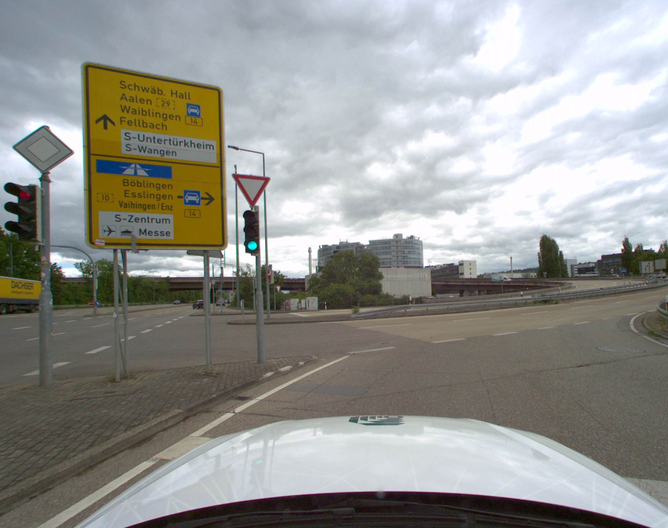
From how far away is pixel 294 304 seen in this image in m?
48.3

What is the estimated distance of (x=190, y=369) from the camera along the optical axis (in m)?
6.91

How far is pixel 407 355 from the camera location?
27.2ft

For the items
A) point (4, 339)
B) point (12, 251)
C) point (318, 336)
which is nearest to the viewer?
point (318, 336)

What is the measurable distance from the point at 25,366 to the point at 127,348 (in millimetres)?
2950

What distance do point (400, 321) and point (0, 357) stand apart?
1553 centimetres

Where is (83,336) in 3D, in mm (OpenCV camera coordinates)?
(-10636, 3117, 15455)

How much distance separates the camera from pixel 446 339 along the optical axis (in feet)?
35.6

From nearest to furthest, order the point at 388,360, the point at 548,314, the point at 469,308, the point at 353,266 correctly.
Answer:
the point at 388,360 < the point at 548,314 < the point at 469,308 < the point at 353,266

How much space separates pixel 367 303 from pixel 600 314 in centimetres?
3080

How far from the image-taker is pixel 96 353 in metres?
10.6

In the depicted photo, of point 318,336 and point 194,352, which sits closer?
point 194,352

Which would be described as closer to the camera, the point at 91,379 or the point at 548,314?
the point at 91,379

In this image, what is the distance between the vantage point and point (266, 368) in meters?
6.83

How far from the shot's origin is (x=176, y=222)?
6.78m

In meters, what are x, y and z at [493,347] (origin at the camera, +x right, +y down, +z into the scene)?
(4.53, 2.33, 8.77)

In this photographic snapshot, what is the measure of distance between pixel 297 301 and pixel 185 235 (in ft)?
137

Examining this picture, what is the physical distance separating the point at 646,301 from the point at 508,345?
25.3 metres

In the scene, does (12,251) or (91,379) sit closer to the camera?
(91,379)

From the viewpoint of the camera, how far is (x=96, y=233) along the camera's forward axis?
6.41m

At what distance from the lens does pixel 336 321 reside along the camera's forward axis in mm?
19799

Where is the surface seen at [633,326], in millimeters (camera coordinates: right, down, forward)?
(12610, 2547, 12441)

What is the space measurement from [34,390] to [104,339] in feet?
30.1
